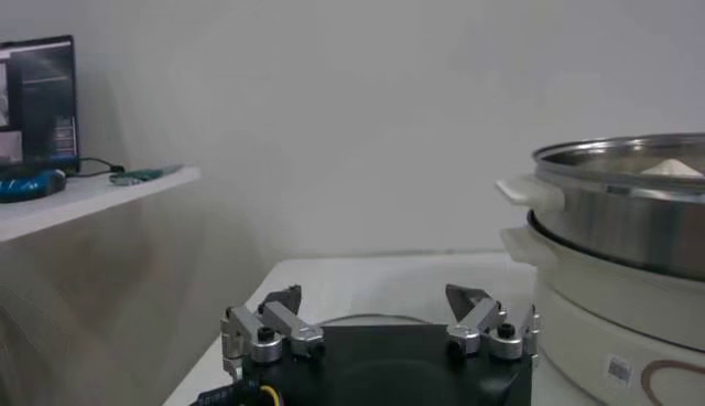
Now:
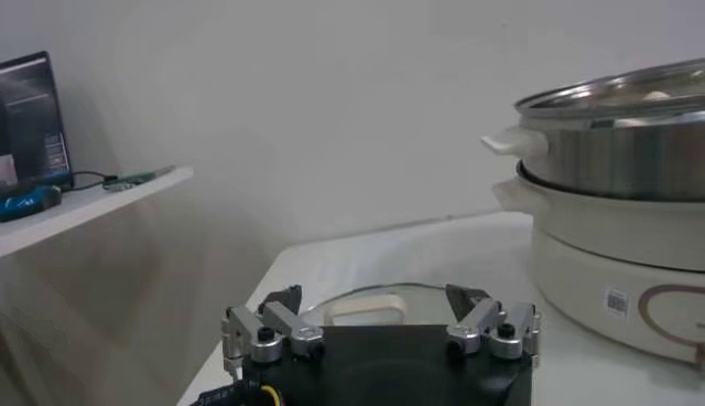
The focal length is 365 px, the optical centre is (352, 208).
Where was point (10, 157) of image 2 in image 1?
[19, 134]
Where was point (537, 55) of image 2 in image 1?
[555, 103]
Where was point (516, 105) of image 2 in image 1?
[533, 154]
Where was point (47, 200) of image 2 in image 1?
[51, 186]
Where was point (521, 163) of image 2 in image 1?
[532, 213]
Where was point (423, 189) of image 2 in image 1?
[427, 219]
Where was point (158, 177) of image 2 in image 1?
[165, 175]
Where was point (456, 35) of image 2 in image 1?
[478, 74]
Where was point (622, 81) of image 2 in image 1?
[640, 143]
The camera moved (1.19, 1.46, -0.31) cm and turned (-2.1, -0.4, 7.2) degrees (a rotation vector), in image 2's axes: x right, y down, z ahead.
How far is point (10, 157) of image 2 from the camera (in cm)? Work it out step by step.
In image 1: (19, 134)
Lens distortion: small
Corrected for the turn = (19, 134) rotated by (2.1, 0.4, -7.2) degrees = (14, 163)
Parallax in y = 163 - 157 = 6 px, too small to triangulate
Estimated depth ~ 71.1 cm
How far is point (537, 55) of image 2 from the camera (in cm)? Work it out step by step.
In image 1: (555, 103)
Lens distortion: small
Corrected for the turn = (555, 103) rotated by (2.1, 0.4, -7.2) degrees = (545, 63)
Parallax in x = 545 - 537 = 8 px, too small to triangulate
Estimated depth ~ 61.6 cm
